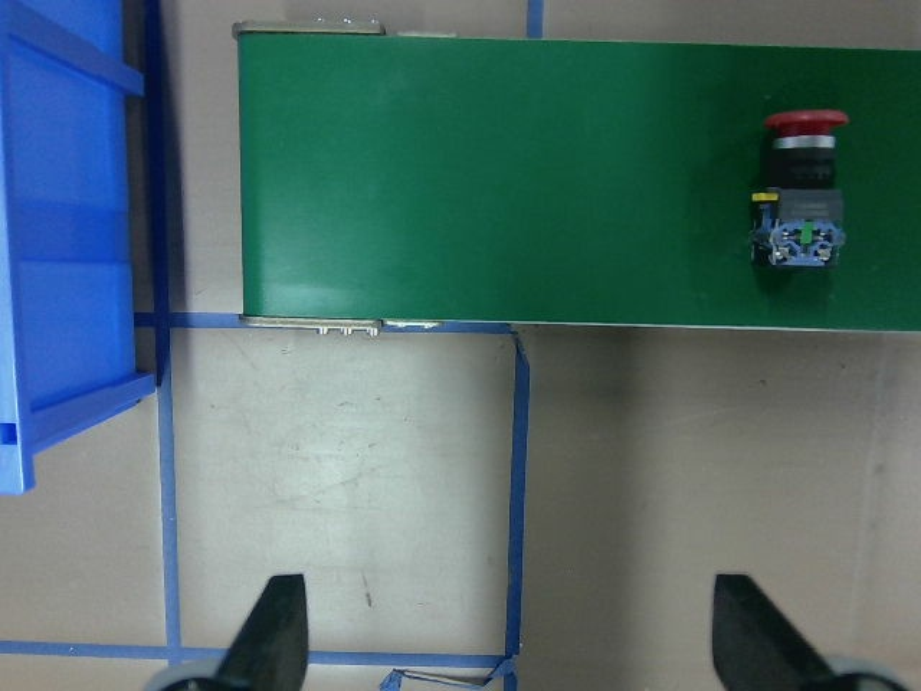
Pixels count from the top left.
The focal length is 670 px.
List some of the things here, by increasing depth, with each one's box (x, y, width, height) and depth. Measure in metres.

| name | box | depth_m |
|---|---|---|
| red emergency stop button | [764, 109, 85, 29] | 0.349 |
| green conveyor belt | [239, 33, 682, 297] | 0.365 |
| blue plastic bin | [0, 0, 154, 494] | 0.365 |

